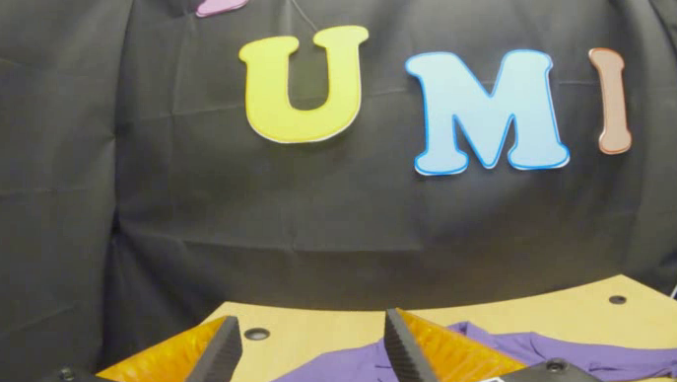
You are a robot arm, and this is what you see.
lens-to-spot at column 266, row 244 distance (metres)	0.81
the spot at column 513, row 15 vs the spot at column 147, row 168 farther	spot at column 147, row 168
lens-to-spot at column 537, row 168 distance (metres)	0.66
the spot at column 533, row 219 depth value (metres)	0.68
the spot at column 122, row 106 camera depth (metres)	0.92
